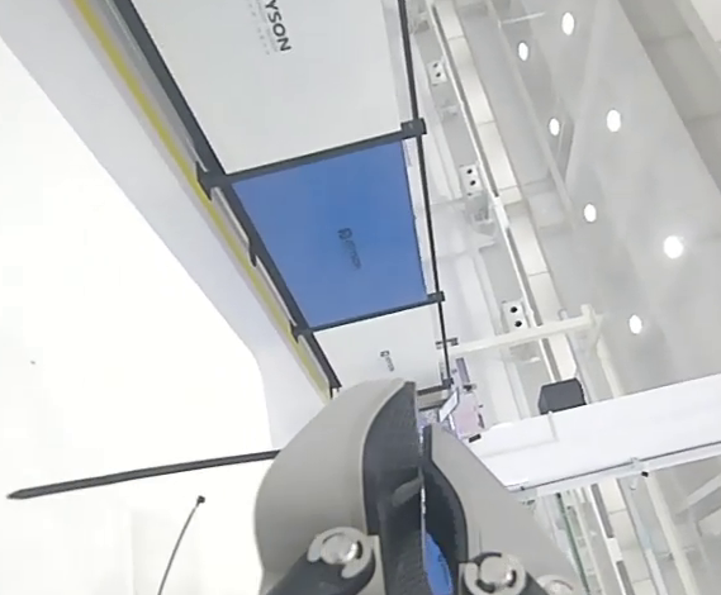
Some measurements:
Measure the straight-line distance from the surface at column 644, row 433 to the surface at column 682, row 210.
1.75 m.
Need depth of the surface at column 122, row 390 from the camera.
0.42 m.
Distance of the surface at column 634, row 251 from the lens?
4.21 m.
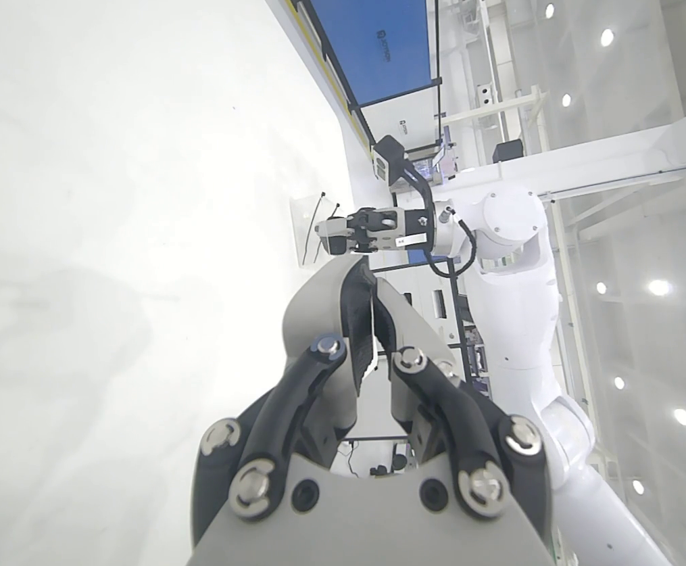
Measure the straight-line distance from the surface at column 25, row 189 to the surface at column 579, row 218.
4.69 m.
Need depth of the surface at column 461, row 79 from the camera.
3.67 m.
Distance of the surface at column 623, row 274 from the lens?
3.15 m.
